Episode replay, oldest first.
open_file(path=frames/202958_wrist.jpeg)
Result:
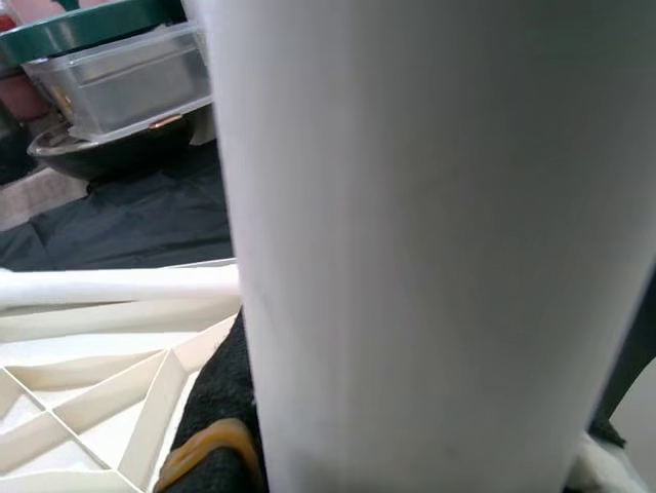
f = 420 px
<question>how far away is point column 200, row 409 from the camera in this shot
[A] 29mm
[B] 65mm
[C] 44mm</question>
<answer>B</answer>
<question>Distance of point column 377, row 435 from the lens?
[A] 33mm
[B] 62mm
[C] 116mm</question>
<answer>B</answer>
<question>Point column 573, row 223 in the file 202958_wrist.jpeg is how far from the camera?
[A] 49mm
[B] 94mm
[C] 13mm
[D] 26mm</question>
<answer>A</answer>
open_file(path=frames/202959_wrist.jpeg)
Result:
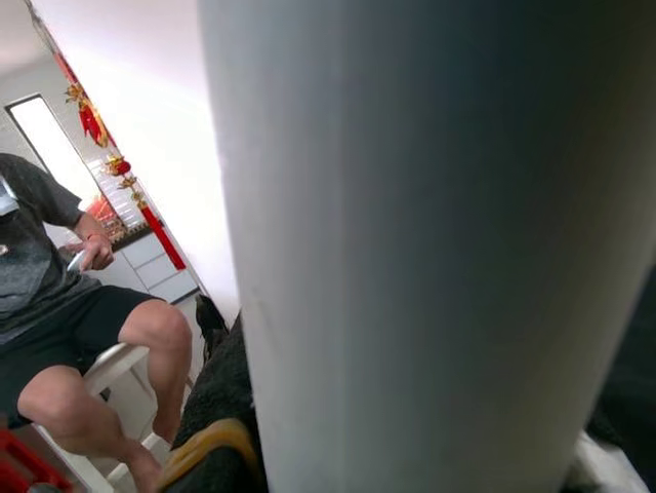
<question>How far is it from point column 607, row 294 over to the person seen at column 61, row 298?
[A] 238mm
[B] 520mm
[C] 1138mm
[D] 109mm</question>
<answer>C</answer>
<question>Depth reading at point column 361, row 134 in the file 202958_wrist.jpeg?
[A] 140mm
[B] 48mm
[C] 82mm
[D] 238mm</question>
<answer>B</answer>
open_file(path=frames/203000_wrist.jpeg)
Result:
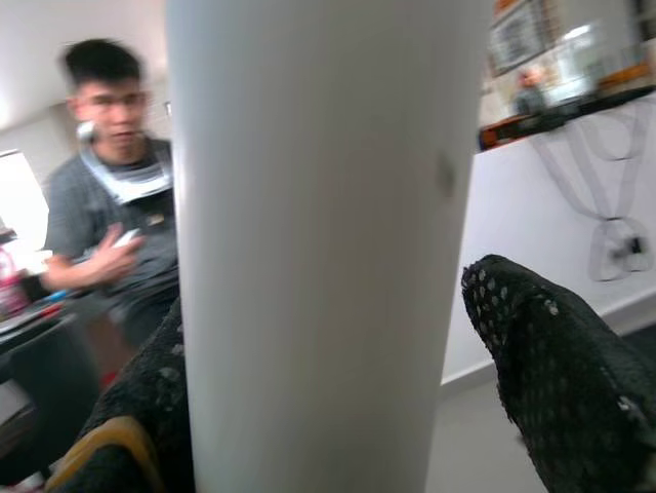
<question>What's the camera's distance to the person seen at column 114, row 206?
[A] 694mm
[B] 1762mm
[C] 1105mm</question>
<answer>C</answer>
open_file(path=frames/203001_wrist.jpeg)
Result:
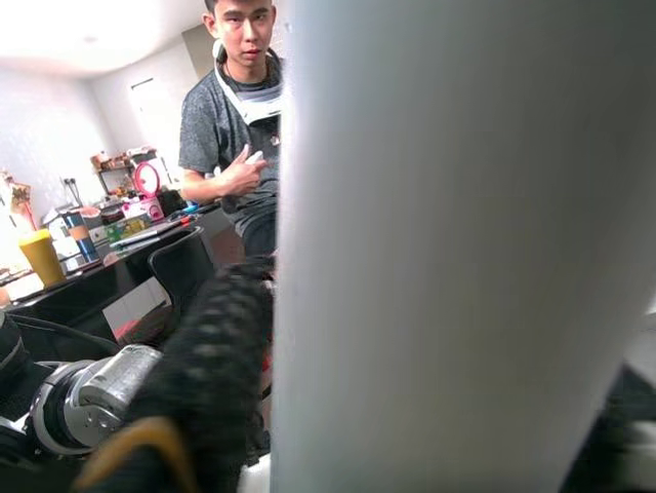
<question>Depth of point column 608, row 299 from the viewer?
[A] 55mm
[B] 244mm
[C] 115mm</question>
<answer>A</answer>
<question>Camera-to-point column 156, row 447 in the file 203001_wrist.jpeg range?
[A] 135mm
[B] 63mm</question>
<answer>B</answer>
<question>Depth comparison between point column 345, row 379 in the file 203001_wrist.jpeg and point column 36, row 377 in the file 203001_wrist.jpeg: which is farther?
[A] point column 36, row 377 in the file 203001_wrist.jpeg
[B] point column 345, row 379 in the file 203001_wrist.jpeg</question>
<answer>A</answer>
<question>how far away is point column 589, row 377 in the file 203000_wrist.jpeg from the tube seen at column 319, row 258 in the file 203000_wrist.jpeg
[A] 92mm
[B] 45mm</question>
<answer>B</answer>
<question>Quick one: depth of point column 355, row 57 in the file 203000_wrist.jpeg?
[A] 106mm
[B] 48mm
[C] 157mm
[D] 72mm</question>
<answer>B</answer>
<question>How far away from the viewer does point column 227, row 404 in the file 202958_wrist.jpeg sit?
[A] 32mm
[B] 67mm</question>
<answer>B</answer>
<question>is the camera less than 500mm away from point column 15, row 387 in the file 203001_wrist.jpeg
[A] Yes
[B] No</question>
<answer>A</answer>
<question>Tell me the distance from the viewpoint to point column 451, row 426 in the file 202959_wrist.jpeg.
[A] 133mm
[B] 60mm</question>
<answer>B</answer>
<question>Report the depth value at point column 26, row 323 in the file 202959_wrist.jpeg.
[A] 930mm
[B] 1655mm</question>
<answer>A</answer>
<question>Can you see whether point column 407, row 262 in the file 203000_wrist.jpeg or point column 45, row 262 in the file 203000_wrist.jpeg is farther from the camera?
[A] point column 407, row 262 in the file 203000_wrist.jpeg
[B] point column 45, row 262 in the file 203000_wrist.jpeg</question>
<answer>B</answer>
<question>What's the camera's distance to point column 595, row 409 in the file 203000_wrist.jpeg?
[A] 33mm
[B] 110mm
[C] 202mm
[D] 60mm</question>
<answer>D</answer>
